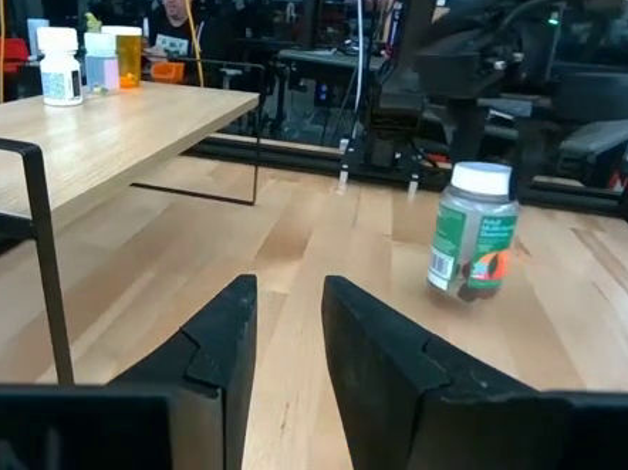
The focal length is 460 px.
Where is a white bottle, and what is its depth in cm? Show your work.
Pixel: (61, 60)
Opposite edges: (40, 68), (78, 64)
Apparent size = sqrt((78 - 40)^2 + (68 - 64)^2) = 38 px
Actual size ≈ 3.5 cm
Distance = focal length * actual size / apparent size = 460 * 3.5 / 38 = 42.4 cm
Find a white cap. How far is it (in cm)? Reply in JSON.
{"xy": [480, 178], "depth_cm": 39.2}
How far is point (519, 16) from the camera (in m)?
0.34
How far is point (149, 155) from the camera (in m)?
0.32
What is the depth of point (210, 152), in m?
0.86
